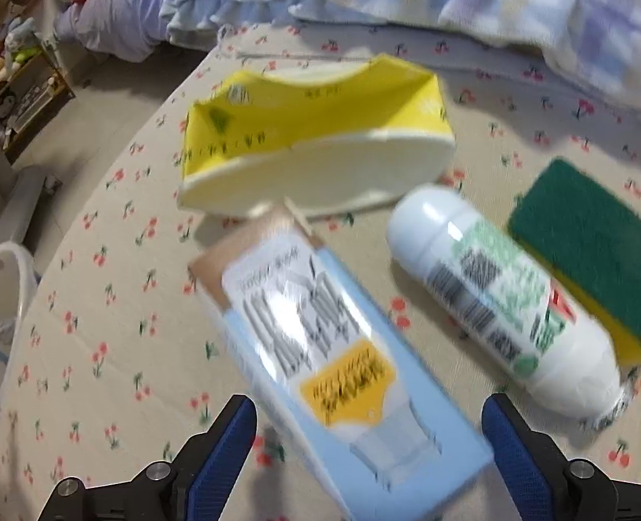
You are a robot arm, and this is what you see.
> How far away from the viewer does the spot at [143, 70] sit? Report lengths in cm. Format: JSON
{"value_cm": 103.6}
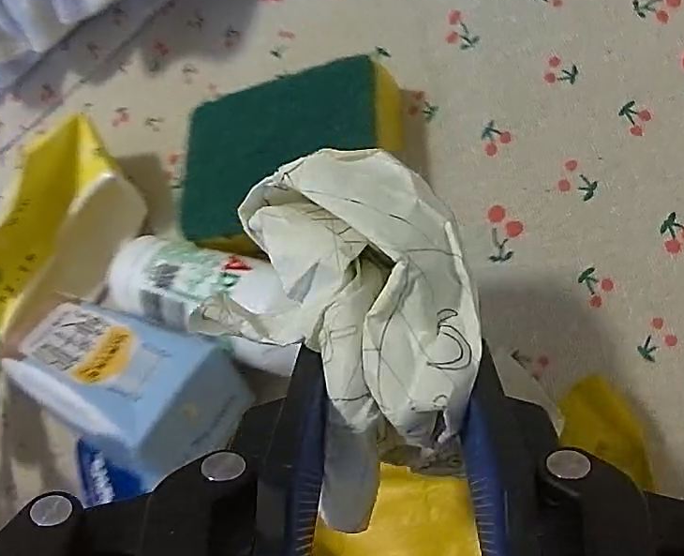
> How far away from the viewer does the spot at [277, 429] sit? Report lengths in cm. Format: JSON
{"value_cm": 9.0}
